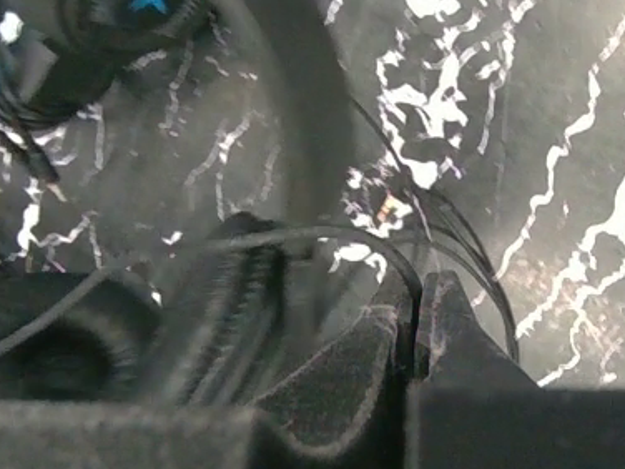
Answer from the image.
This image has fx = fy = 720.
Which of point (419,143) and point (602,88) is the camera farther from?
Point (419,143)
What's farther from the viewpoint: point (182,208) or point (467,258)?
Point (182,208)
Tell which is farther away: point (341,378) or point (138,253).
Point (138,253)
